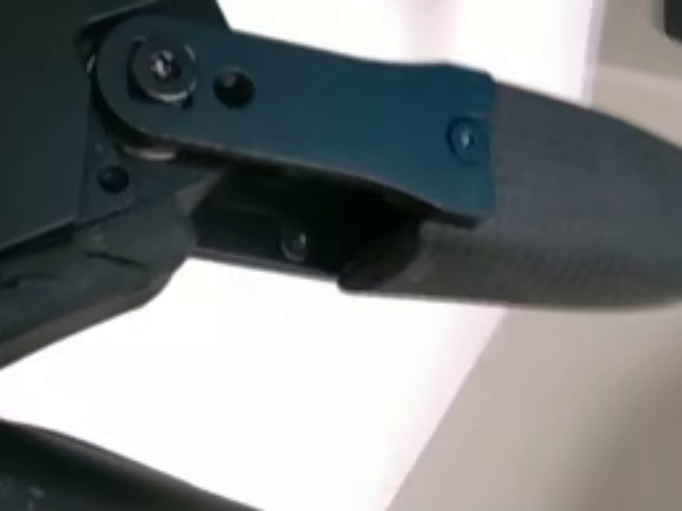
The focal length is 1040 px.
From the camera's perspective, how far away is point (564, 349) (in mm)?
939

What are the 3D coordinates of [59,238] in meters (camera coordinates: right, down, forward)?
(-0.023, -0.001, 0.083)

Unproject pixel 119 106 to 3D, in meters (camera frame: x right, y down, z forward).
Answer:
(-0.018, -0.012, 0.084)

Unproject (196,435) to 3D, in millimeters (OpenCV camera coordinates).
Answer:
(-65, 80, 454)

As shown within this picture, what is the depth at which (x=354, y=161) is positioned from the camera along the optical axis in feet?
0.305

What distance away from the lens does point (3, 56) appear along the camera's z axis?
0.082m

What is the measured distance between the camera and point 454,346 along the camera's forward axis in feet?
2.631

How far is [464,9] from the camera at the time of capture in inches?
23.27

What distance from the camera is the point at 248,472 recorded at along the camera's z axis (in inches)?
20.54

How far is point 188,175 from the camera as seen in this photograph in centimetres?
8.9

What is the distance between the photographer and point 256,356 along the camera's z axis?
484 millimetres

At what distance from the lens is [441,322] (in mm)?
746
